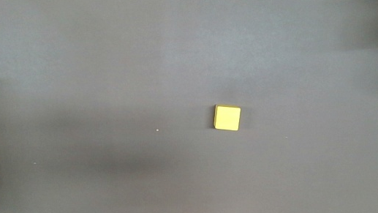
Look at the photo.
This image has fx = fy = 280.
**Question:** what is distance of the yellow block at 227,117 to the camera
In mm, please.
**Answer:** 611 mm

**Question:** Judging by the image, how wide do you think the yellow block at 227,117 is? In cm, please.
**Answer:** 5.7 cm

